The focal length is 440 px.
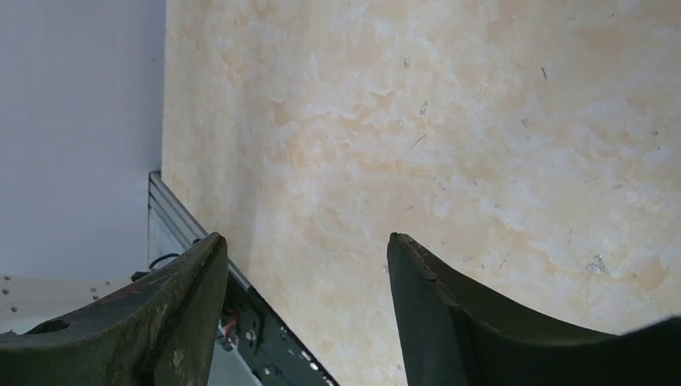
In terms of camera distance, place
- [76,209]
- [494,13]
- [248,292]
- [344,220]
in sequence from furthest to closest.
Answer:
1. [76,209]
2. [248,292]
3. [344,220]
4. [494,13]

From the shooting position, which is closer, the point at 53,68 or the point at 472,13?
the point at 472,13

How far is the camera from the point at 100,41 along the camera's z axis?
2.132 feet

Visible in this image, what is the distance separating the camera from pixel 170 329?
0.089m

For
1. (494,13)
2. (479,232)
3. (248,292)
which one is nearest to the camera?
(494,13)

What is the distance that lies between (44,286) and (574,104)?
0.480 meters

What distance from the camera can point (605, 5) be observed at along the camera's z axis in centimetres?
23.7

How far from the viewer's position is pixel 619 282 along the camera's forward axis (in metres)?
0.257

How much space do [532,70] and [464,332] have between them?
23.8cm

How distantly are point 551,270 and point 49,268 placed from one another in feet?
2.685

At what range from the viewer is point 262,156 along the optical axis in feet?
1.690

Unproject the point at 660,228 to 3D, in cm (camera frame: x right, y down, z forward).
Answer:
(16.8, 1.9, 23.8)

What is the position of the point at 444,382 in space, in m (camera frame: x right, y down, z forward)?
(0.021, 0.038, 0.090)

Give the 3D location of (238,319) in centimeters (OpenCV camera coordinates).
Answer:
(-14.3, 17.6, 61.4)

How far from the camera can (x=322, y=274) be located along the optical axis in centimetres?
46.6

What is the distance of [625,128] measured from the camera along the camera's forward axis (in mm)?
241

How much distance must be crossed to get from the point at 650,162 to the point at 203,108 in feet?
1.727

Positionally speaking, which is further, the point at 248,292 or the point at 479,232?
the point at 248,292

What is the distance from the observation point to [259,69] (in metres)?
0.489

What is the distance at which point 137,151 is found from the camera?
0.774 m

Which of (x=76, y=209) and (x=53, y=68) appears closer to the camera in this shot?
(x=53, y=68)

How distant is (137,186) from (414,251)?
0.794 metres

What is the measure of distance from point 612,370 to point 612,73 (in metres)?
0.243
